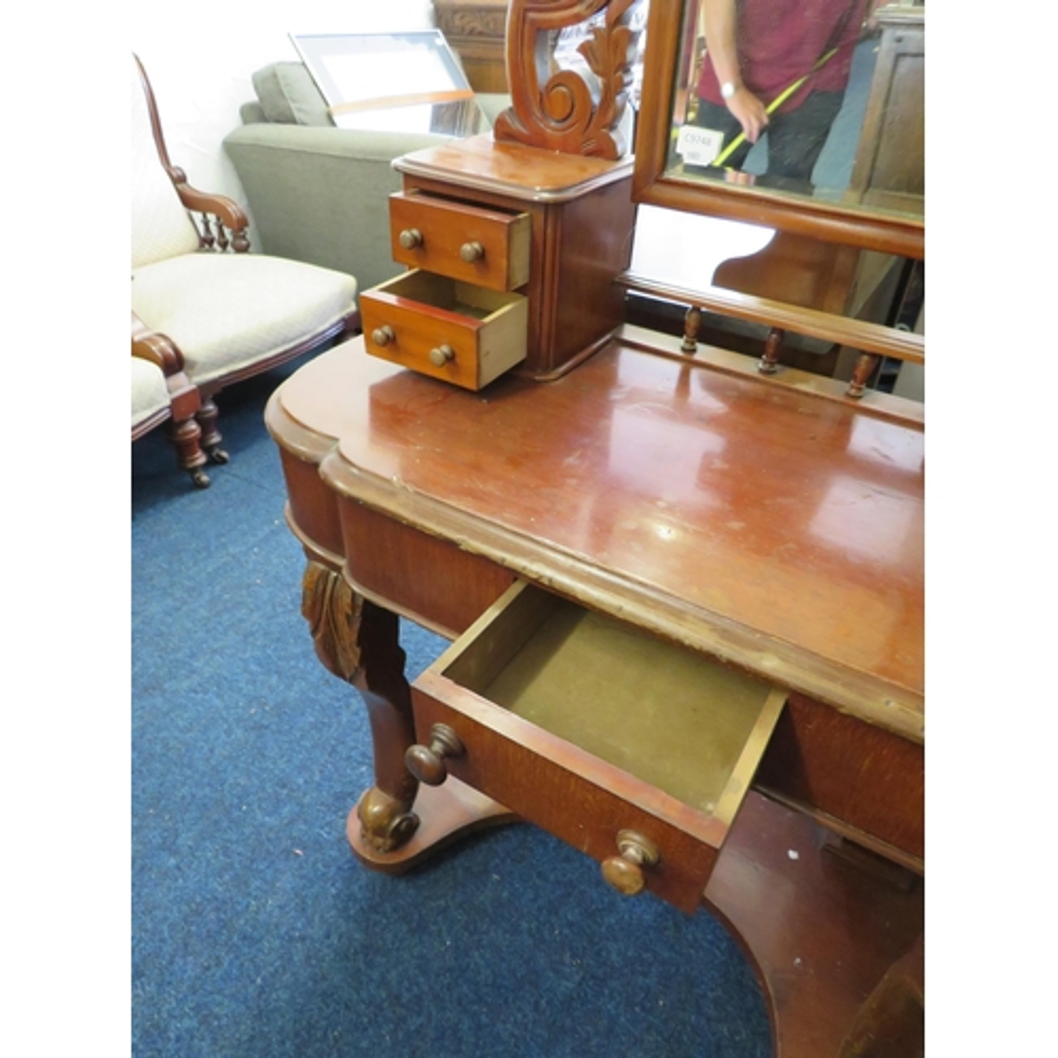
Measure how far the table top seen at 663,504 and the turned wooden foot seen at 189,449 are from each other. Roughly is fine.
Roughly 1650 millimetres.
Depth to the small wooden drawer seen at 595,735, please. Roughly is fine.
Roughly 1141 millimetres.
How wide do my fingers need to spread to hold the turned wooden foot seen at 189,449? Roughly is fine.
Roughly 60 millimetres.
Guess how far the table top seen at 663,504 is from the lens. Roughly is fine.
Roughly 1192 millimetres.
Tell me the distance between the camera and the turned wooden foot seen at 189,449. Roughly is fine.
Roughly 2511 millimetres.
